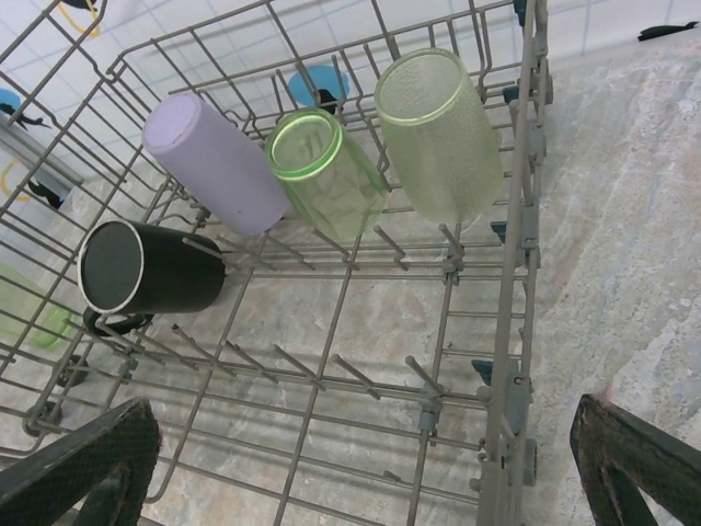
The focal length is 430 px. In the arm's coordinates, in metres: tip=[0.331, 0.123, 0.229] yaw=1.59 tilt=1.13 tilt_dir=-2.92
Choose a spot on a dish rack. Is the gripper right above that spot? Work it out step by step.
Dish rack: at (383, 393)
Going straight down, the gripper lands at: (506, 518)
Error right in the picture ≈ -0.062 m
Error up in the picture ≈ 0.074 m
Picture right, in the arm's axes = (cos(yaw), sin(yaw)) = (cos(1.59), sin(1.59)) = (-0.019, 1.000)
Picture up, in the arm's axes = (-sin(yaw), cos(yaw)) = (-1.000, -0.019)
Move = error right · picture right + error up · picture up = -0.062 · (-0.019, 1.000) + 0.074 · (-1.000, -0.019) = (-0.073, -0.063) m
Goal = tip + move = (0.331, 0.123) + (-0.073, -0.063) = (0.258, 0.060) m
Length of the move = √((-0.073)² + (-0.063)²) = 0.096 m
Lined up (within 0.02 m)? 0.096 ≥ 0.02, so no
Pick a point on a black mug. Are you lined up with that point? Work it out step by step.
Black mug: at (139, 271)
Going straight down, the gripper lands at: (506, 518)
Error right in the picture ≈ -0.230 m
Error up in the picture ≈ 0.165 m
Picture right, in the arm's axes = (cos(yaw), sin(yaw)) = (cos(1.59), sin(1.59)) = (-0.019, 1.000)
Picture up, in the arm's axes = (-sin(yaw), cos(yaw)) = (-1.000, -0.019)
Move = error right · picture right + error up · picture up = -0.230 · (-0.019, 1.000) + 0.165 · (-1.000, -0.019) = (-0.161, -0.233) m
Goal = tip + move = (0.331, 0.123) + (-0.161, -0.233) = (0.170, -0.110) m
Length of the move = √((-0.161)² + (-0.233)²) = 0.283 m
Lined up (within 0.02 m)? 0.283 ≥ 0.02, so no
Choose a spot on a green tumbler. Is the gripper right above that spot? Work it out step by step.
Green tumbler: at (332, 183)
Going straight down, the gripper lands at: (506, 518)
Error right in the picture ≈ -0.072 m
Error up in the picture ≈ 0.216 m
Picture right, in the arm's axes = (cos(yaw), sin(yaw)) = (cos(1.59), sin(1.59)) = (-0.019, 1.000)
Picture up, in the arm's axes = (-sin(yaw), cos(yaw)) = (-1.000, -0.019)
Move = error right · picture right + error up · picture up = -0.072 · (-0.019, 1.000) + 0.216 · (-1.000, -0.019) = (-0.215, -0.076) m
Goal = tip + move = (0.331, 0.123) + (-0.215, -0.076) = (0.116, 0.047) m
Length of the move = √((-0.215)² + (-0.076)²) = 0.228 m
Lined up (within 0.02 m)? 0.228 ≥ 0.02, so no
